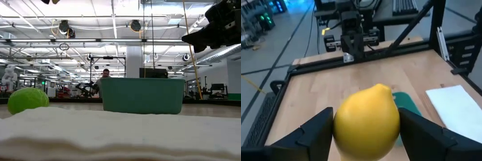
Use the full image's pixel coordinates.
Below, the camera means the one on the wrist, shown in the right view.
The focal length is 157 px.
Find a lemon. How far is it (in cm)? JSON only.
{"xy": [366, 124], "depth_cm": 8.3}
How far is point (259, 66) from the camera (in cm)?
296.0
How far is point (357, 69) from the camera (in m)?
0.749
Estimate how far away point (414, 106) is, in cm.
46.1
